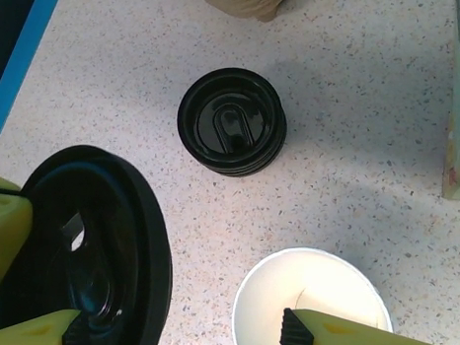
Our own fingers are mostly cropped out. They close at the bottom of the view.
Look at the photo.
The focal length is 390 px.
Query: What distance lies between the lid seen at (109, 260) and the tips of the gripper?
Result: approx 43 millimeters
